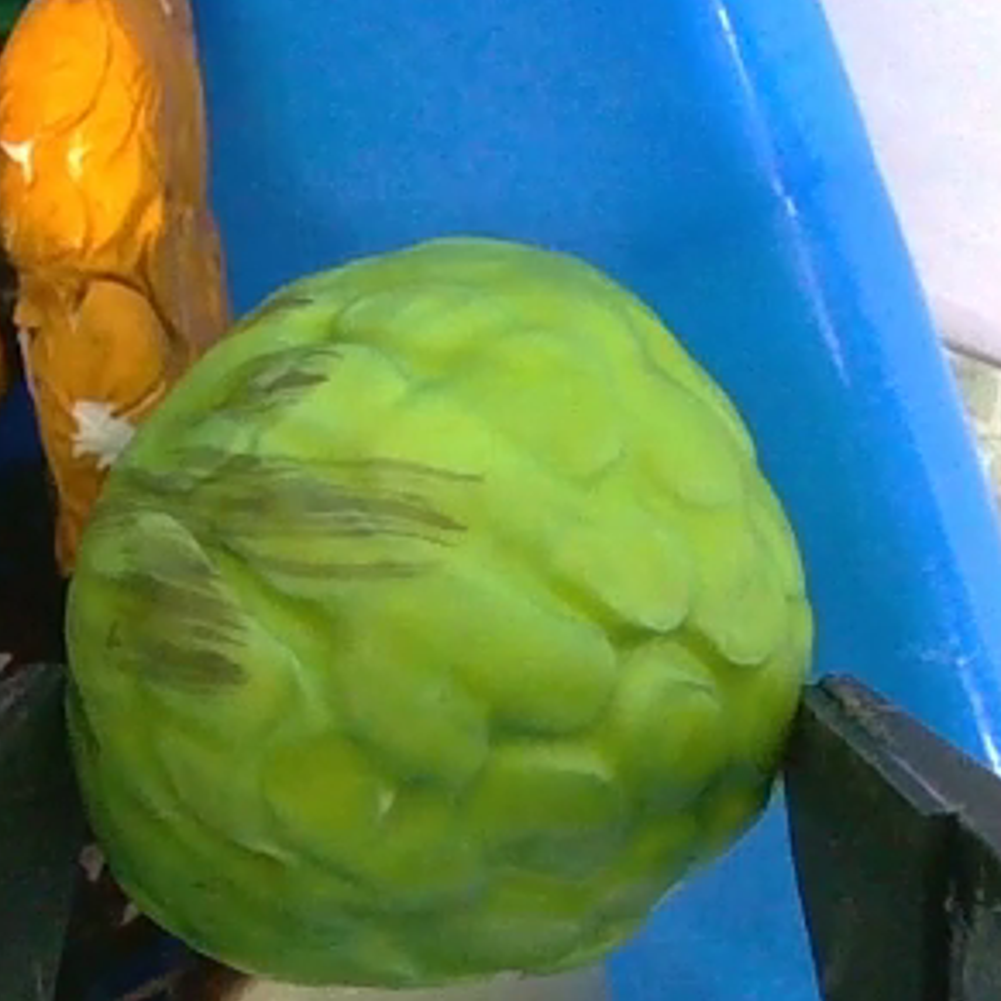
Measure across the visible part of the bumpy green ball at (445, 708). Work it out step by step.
Real size ≈ 6.3 cm
Endpoints: (398, 251), (473, 976)
Size in the image = sqrt((473 - 398)^2 + (976 - 251)^2) = 729 px
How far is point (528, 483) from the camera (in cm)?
11.7
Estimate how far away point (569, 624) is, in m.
0.116
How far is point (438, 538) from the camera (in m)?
0.113
